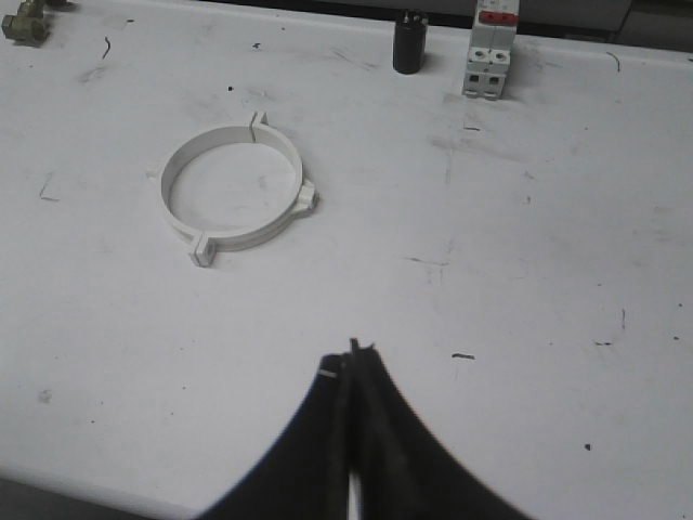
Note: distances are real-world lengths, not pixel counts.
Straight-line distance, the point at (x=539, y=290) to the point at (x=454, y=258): 0.066 meters.
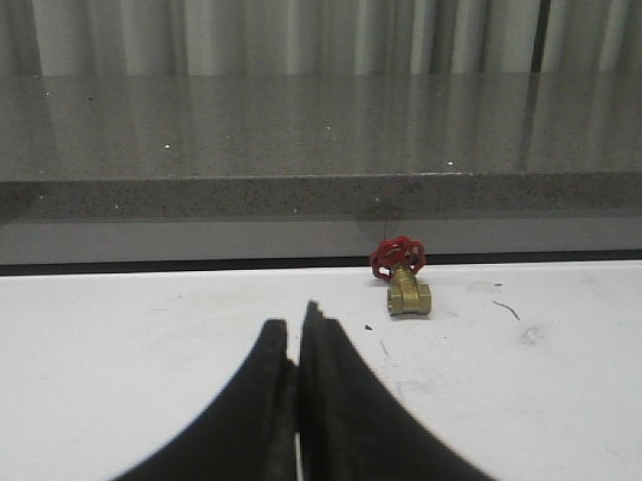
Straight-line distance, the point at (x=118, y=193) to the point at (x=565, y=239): 0.437 meters.
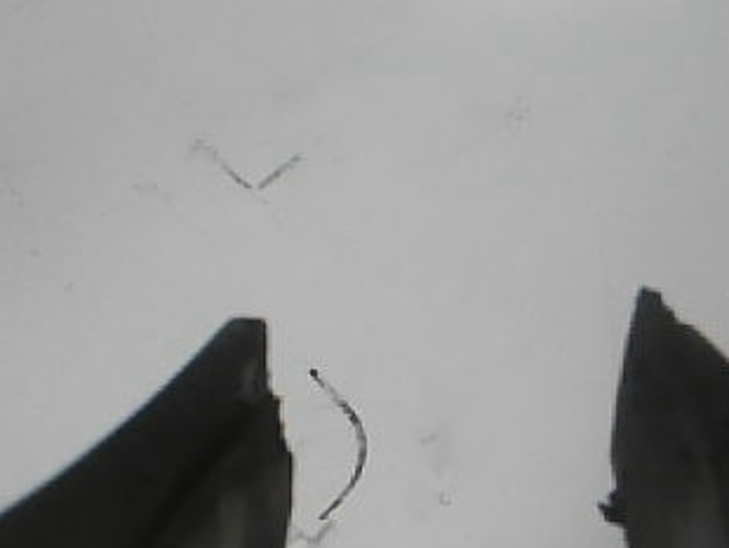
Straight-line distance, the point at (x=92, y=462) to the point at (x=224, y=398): 0.014 meters.
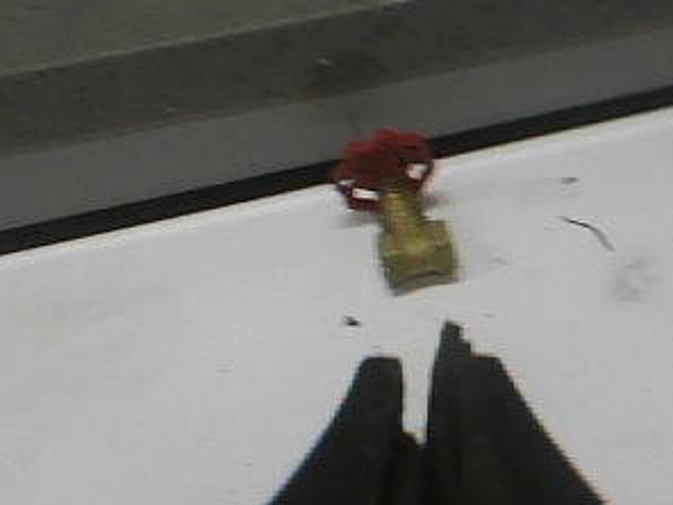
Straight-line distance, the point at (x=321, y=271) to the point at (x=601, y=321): 0.135 meters.
